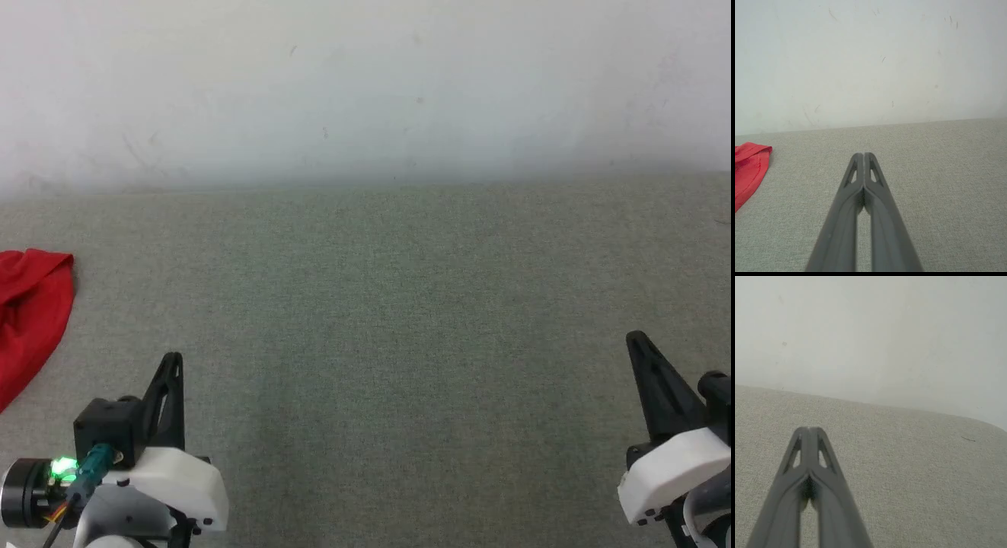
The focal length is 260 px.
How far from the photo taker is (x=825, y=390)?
1.917 feet

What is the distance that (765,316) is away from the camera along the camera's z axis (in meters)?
0.481

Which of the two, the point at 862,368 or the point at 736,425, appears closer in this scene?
the point at 736,425

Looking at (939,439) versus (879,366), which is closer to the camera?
(939,439)

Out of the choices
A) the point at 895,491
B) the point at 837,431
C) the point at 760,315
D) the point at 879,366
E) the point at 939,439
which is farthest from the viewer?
the point at 879,366

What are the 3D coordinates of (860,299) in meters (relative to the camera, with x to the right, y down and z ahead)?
(-0.019, -0.208, 0.475)

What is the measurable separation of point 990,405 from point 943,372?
0.431 feet

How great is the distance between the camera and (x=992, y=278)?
1.543 ft

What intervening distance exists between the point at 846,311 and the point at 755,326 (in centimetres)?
19.1

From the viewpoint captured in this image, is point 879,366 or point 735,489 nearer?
point 735,489

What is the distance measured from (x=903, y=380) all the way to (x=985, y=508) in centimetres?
31.4

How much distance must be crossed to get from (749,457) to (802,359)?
0.310 meters

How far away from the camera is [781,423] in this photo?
0.348 m

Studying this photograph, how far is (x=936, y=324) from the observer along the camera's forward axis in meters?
0.510

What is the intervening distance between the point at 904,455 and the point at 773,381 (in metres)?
0.360

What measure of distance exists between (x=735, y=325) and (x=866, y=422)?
0.346 meters

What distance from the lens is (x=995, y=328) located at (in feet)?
1.706

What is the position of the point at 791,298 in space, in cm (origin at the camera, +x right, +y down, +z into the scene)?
(-15.1, -21.8, 46.5)

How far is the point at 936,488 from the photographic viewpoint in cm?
32.4

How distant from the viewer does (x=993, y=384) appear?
58.9 centimetres

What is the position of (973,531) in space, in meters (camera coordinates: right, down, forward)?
(0.100, 0.120, 0.290)

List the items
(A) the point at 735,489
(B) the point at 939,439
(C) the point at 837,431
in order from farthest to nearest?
(B) the point at 939,439 > (C) the point at 837,431 > (A) the point at 735,489

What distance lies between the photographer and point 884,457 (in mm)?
344
